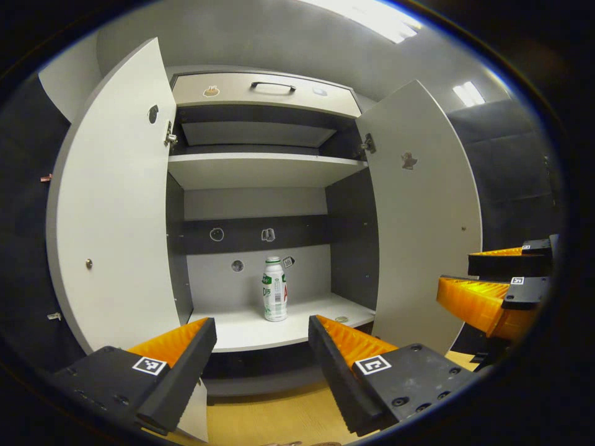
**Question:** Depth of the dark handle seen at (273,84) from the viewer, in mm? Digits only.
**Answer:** 403

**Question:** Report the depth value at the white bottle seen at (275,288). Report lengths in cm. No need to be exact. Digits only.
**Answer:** 48

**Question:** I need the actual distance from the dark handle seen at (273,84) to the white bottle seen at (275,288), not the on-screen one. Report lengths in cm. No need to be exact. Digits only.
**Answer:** 62

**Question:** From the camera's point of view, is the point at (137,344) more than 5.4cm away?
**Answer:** Yes.

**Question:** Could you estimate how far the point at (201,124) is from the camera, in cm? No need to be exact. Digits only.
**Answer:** 45

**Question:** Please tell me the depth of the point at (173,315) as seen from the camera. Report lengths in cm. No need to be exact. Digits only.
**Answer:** 26

